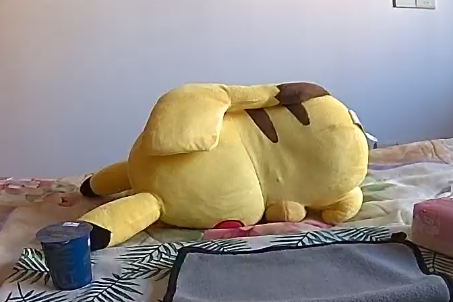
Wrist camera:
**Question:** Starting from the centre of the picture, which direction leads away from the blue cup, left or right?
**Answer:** Right.

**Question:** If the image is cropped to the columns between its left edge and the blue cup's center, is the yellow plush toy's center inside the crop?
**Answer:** No.

